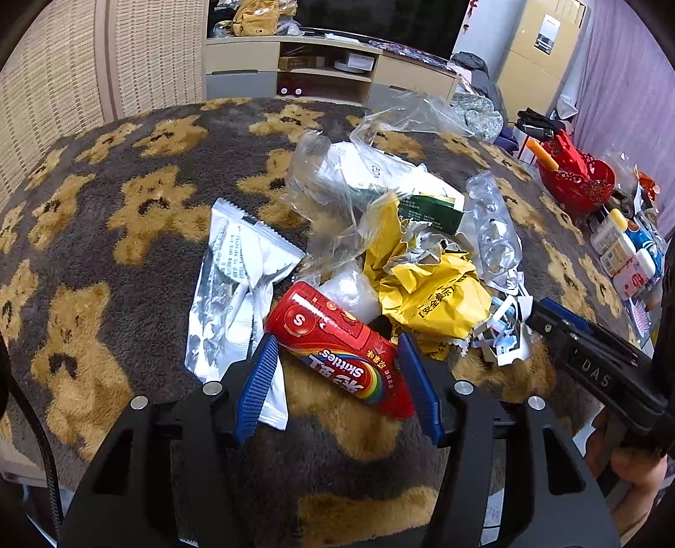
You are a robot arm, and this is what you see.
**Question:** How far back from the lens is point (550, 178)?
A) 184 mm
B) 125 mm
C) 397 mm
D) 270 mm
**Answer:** C) 397 mm

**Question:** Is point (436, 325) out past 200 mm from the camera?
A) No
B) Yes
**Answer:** A) No

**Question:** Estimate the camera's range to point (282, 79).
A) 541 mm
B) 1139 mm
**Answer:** B) 1139 mm

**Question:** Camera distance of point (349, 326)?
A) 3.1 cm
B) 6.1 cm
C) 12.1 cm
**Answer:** C) 12.1 cm

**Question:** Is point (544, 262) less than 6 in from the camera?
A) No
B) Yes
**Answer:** A) No

